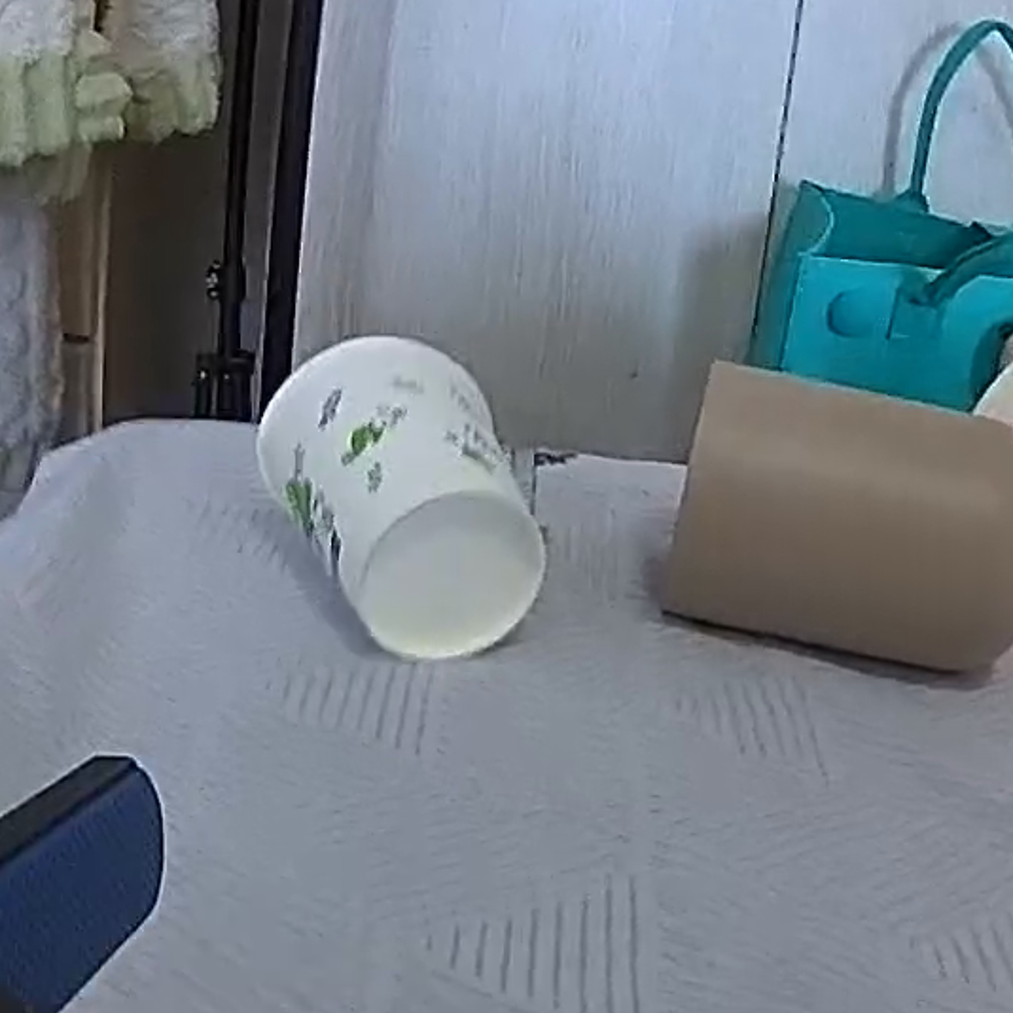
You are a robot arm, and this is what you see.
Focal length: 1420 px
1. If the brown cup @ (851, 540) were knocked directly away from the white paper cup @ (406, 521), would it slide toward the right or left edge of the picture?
right
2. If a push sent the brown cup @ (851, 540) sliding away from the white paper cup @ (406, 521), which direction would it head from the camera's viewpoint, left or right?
right
